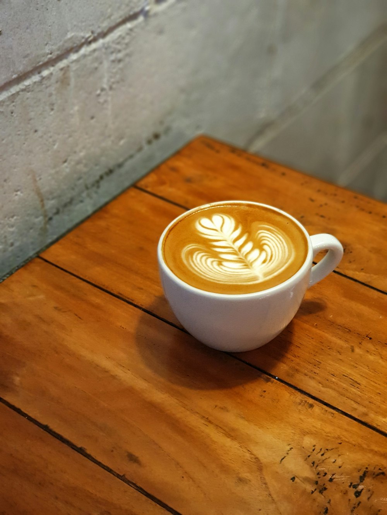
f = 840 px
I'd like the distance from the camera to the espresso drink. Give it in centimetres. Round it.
That's 54 centimetres.

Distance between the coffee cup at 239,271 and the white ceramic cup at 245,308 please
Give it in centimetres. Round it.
About 3 centimetres, straight-line.

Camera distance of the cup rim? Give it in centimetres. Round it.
I'd estimate 50 centimetres.

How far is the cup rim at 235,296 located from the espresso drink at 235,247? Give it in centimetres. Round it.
I get 5 centimetres.

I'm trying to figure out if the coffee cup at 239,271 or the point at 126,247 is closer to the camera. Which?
The coffee cup at 239,271 sits closer.

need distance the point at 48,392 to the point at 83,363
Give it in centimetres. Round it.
roughly 3 centimetres

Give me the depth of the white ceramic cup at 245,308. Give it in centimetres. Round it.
The depth is 50 centimetres.

